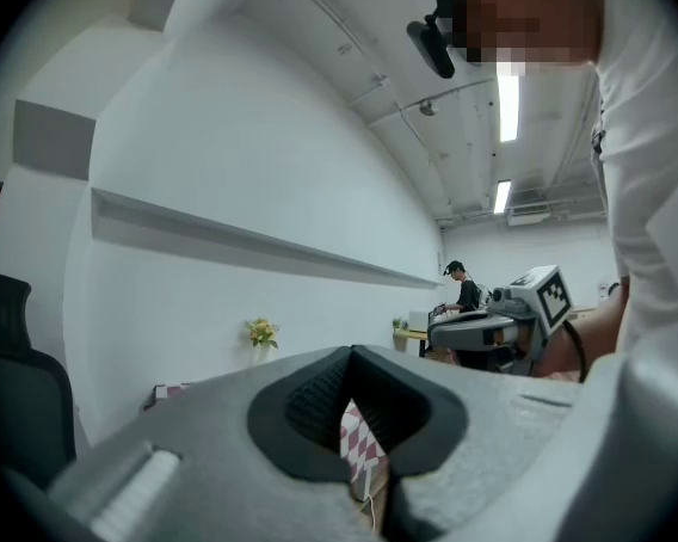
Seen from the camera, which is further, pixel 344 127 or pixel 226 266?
pixel 344 127

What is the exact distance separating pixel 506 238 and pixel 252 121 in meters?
5.429

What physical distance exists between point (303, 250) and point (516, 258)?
5.052 m

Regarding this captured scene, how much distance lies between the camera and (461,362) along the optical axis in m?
0.201

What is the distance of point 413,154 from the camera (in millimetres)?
2122

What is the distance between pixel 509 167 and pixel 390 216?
283.3cm

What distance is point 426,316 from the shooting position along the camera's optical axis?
2069 millimetres

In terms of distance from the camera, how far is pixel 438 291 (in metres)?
4.237

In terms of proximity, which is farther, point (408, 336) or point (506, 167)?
point (506, 167)

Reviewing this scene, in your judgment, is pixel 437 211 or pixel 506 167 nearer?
pixel 506 167

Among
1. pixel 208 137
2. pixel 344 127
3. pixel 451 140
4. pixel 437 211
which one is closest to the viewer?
pixel 208 137

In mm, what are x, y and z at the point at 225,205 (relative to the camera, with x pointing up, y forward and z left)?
(274, 687, 495)

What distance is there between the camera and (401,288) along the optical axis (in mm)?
2427

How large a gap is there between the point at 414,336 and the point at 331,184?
1.876 metres

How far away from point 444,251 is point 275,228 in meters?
4.920

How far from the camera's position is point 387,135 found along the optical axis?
6.117 feet

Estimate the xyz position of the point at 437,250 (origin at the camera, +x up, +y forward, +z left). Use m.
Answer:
(0.488, 3.907, -2.341)

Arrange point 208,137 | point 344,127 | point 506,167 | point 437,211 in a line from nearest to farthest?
point 208,137 < point 344,127 < point 506,167 < point 437,211

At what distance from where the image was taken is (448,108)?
1445mm

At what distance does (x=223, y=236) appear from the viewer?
0.824 m

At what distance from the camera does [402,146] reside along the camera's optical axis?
6.589 ft

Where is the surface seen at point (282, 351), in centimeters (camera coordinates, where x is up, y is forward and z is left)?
(-49.0, 103.6, 34.8)

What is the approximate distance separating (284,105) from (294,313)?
4.463ft
